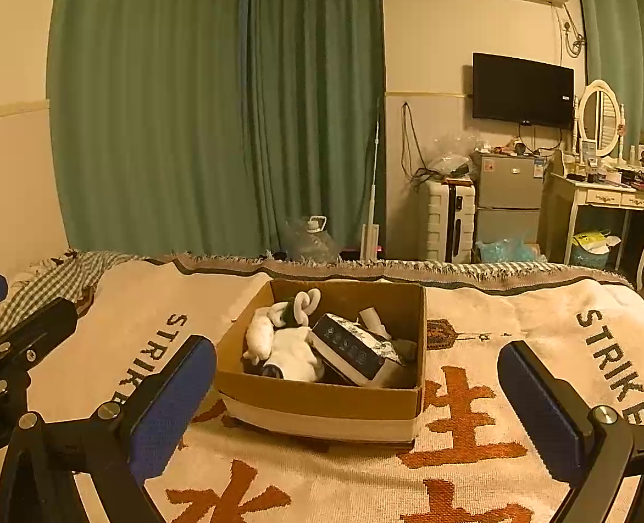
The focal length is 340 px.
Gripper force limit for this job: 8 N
What distance is the spot near <227, 92> from the camera at (feet)?
~5.9 feet

The small fridge near <507, 196> further away than the cream blanket near <468, 477>? Return a boolean.
true

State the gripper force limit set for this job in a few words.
8 N

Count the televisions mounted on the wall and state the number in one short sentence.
There is one television on the wall.

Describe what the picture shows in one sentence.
An open cardboard box holding soft toys and other items sits on a cream patterned blanket between two gripper fingers, with green curtains, a suitcase, a small fridge, a television and a dressing table in the background.

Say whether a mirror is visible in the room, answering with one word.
Yes

Is the separation between the suitcase near <447, 218> and the camera under 3 feet? Return a boolean.
false

